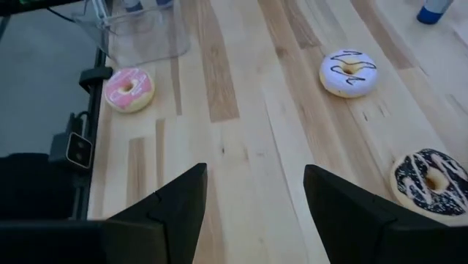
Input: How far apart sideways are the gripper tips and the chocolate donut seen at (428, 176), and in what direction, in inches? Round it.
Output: Right: 9 in
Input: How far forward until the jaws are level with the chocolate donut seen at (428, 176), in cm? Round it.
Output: 15 cm
